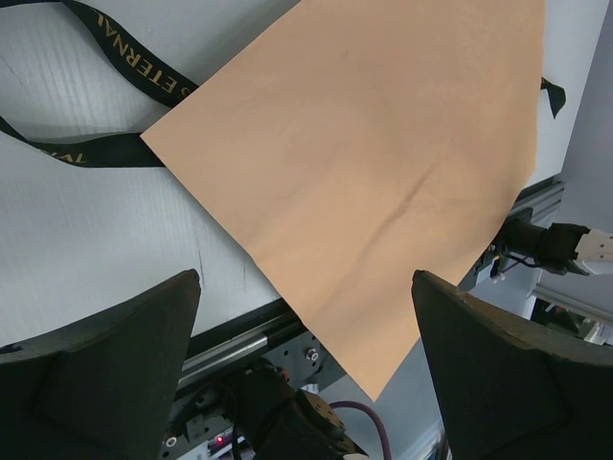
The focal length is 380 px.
the point at (256, 271) or the paper at (383, 163) in front: The point at (256, 271)
the point at (424, 33) vs the point at (416, 226) nearer: The point at (424, 33)
camera-to-point at (16, 184) distance: 218 mm
the point at (16, 184) to the paper at (383, 163) dist: 330 mm
estimated 3D distance, the point at (368, 106) to the point at (416, 226): 198 mm
far object the point at (34, 41) vs the point at (368, 106): The point at (368, 106)
depth of the point at (118, 188): 255 mm
